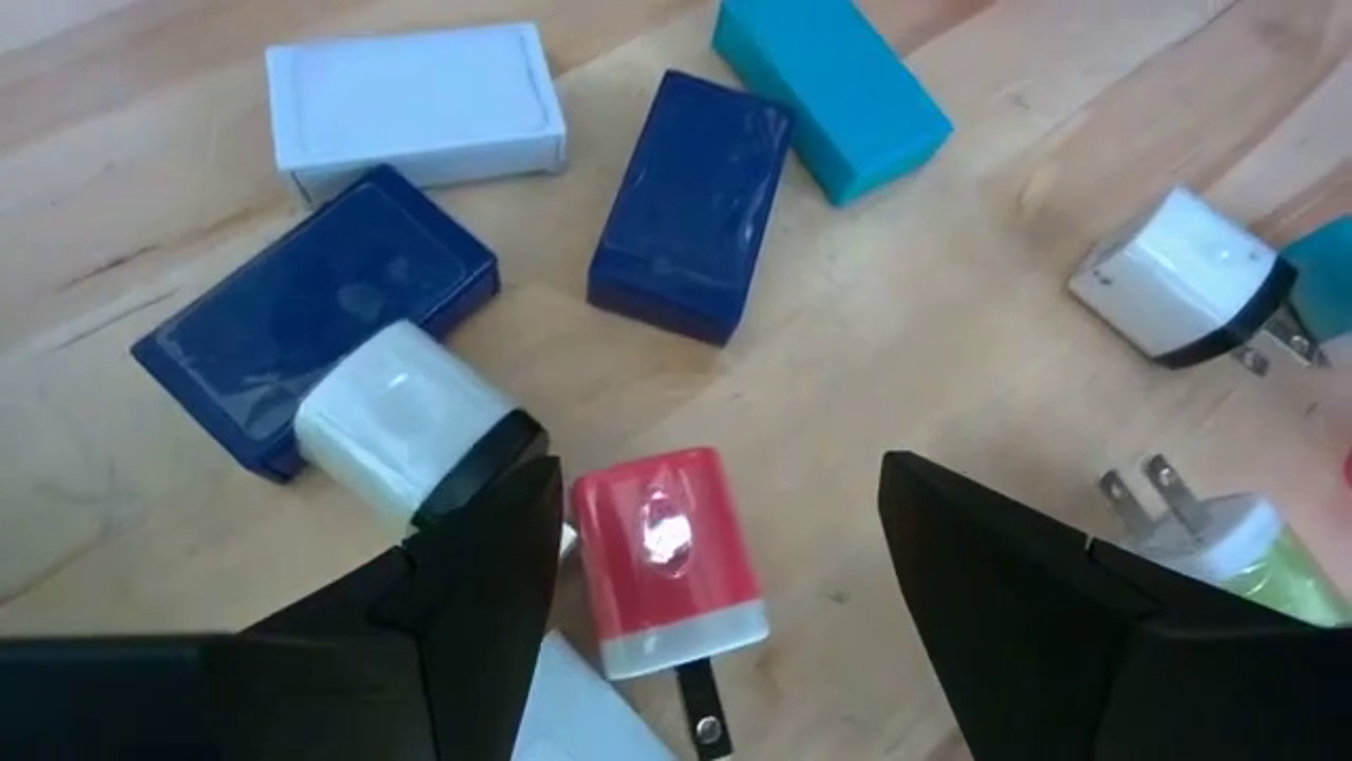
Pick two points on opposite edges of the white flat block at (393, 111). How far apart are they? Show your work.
Physical size ≈ 6.2 cm
Edges: (272, 127), (554, 91)
Size in the image = √((554 - 272)² + (127 - 91)²) = 284 px
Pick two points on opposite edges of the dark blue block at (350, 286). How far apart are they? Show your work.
Physical size ≈ 6.1 cm
Edges: (199, 424), (437, 208)
Size in the image = √((437 - 199)² + (424 - 208)²) = 321 px
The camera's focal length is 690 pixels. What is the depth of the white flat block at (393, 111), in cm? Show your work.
Depth = focal length · physical size / size in the image = 690 · 6.2 / 284 = 15.1 cm
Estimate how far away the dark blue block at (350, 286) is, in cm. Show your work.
Depth = focal length · physical size / size in the image = 690 · 6.1 / 321 = 13.1 cm
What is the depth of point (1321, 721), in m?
0.043
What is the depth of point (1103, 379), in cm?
17.6
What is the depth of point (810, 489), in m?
0.154
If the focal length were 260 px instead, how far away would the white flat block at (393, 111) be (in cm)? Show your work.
Depth = focal length · physical size / size in the image = 260 · 6.2 / 284 = 5.7 cm
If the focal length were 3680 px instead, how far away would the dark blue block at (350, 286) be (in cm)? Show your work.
Depth = focal length · physical size / size in the image = 3680 · 6.1 / 321 = 69.9 cm
